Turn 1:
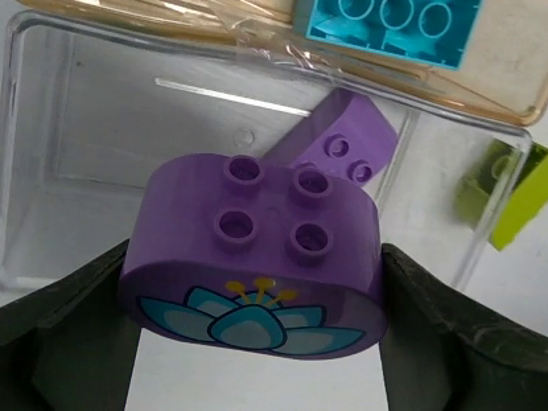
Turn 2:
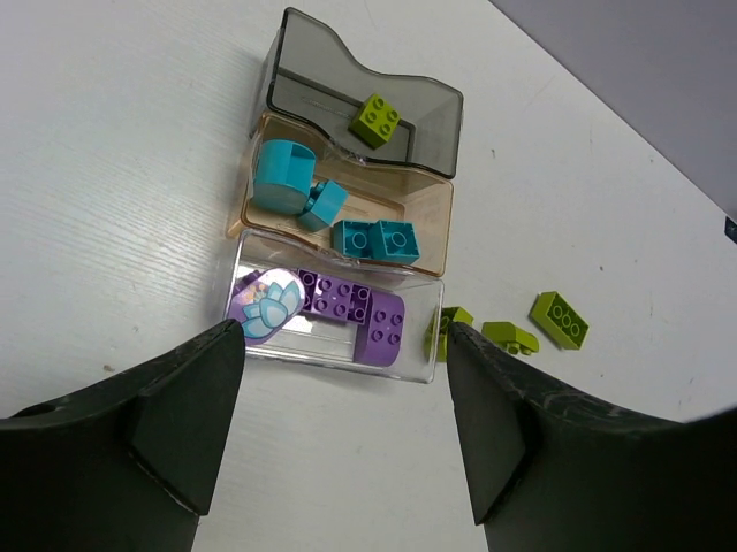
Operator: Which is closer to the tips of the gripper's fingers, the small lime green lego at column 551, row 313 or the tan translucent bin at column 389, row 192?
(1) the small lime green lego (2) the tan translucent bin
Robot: (2)
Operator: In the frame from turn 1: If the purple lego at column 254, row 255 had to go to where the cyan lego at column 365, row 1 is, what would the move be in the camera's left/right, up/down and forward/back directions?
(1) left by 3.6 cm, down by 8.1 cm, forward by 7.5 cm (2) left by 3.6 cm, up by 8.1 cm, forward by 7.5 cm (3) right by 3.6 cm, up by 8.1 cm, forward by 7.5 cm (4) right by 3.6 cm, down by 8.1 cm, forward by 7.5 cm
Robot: (3)
